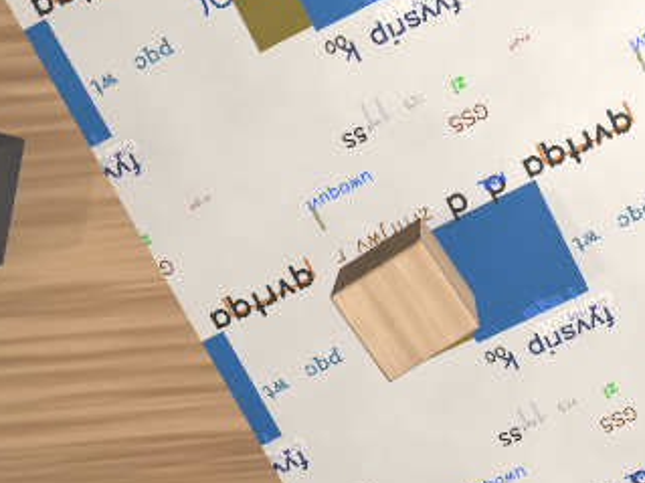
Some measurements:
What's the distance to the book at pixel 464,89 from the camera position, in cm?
25.9cm, roughly.

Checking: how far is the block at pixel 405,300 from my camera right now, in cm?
24.7cm from the camera.

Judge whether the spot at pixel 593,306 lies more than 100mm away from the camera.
yes

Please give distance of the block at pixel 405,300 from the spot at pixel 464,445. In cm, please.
About 6.6cm.

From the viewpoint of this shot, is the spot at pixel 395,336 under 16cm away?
no

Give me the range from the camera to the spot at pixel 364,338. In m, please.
About 0.251m from the camera.

